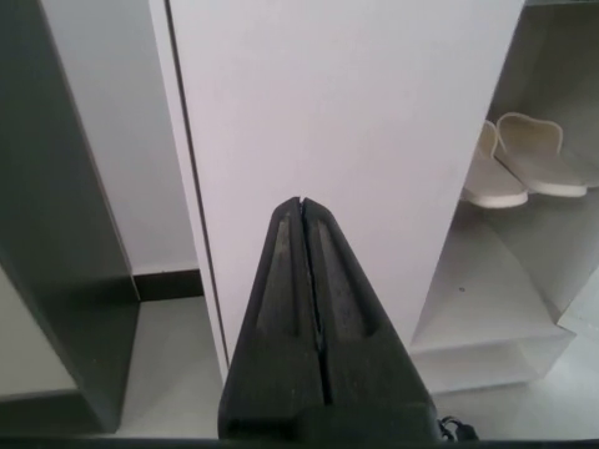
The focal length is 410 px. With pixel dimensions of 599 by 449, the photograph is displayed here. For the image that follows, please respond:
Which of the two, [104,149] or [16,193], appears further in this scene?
[104,149]

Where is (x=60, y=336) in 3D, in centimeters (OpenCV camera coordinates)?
(-26.3, 12.3, 42.8)

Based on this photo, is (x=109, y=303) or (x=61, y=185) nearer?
(x=61, y=185)

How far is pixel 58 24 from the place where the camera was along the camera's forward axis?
18.45 inches

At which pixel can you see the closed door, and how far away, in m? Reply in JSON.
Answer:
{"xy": [346, 125], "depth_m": 0.322}

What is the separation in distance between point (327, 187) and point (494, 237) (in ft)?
1.531

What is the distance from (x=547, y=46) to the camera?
22.92 inches

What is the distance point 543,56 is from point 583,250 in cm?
27.1

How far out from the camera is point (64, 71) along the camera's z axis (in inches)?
19.79

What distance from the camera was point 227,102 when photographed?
293 millimetres

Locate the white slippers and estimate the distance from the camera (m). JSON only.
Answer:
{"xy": [525, 162], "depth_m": 0.496}

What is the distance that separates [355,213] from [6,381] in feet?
1.459

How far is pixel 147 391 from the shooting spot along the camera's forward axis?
0.627 metres

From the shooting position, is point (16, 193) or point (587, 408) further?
point (587, 408)

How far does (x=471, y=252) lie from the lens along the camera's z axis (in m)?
0.680

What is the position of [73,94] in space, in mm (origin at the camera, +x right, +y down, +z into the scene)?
(-301, -174, 522)

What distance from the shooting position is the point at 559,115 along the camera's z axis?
0.564 m

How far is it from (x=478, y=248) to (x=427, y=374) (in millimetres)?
219

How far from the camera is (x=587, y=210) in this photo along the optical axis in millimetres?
525
